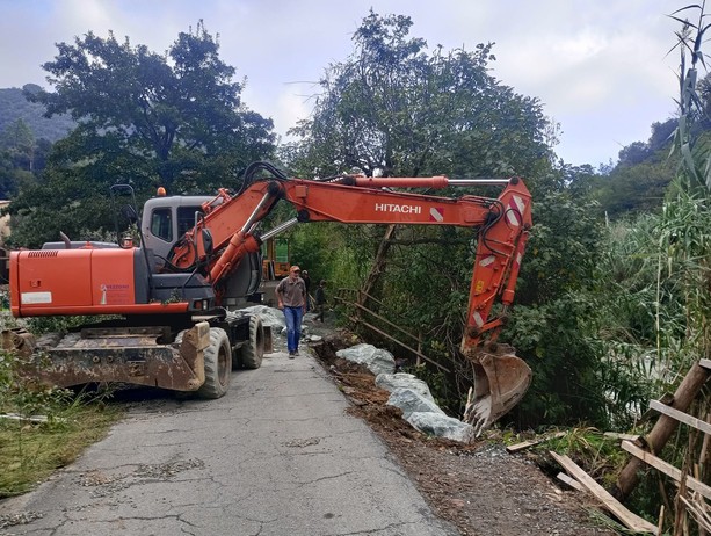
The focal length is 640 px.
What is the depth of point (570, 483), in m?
5.764
